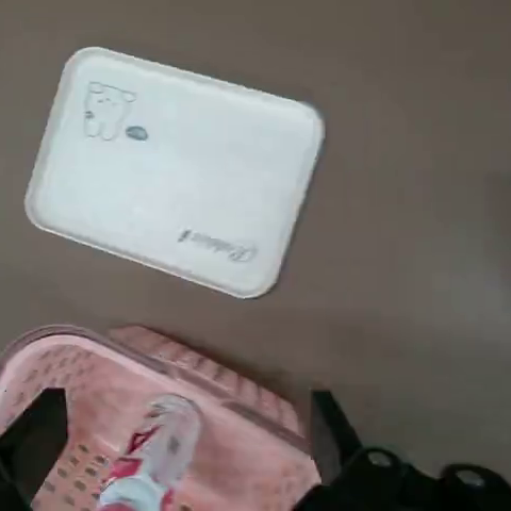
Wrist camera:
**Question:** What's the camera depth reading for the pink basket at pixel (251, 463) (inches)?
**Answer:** 18.3 inches

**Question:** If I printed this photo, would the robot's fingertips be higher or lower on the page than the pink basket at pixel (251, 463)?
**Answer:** higher

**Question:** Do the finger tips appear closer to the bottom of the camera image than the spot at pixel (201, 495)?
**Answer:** no

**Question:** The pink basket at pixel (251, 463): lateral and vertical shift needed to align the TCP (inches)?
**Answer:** 1.9 inches right, 8.5 inches down

